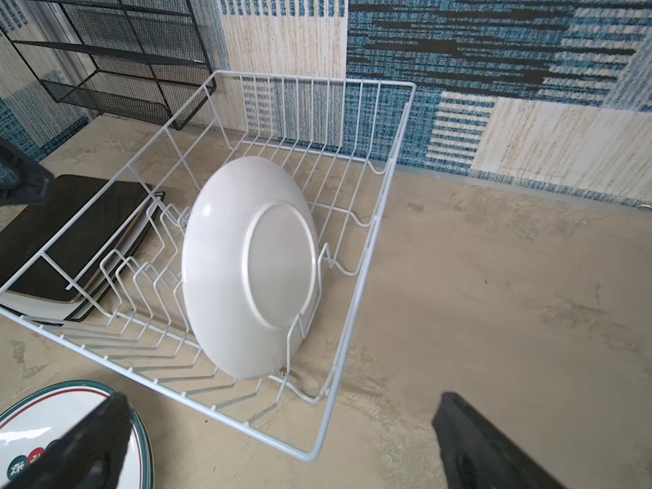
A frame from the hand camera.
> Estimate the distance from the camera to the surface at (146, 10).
46.3 centimetres or so.
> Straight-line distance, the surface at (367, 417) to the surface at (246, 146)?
Looks like 46.3 centimetres.
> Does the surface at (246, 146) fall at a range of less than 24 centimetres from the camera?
No
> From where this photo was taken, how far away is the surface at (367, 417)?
Somewhere near 32.0 centimetres.
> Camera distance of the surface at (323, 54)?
Approximately 48.0 centimetres.
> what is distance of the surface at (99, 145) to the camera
Close to 60.3 centimetres.
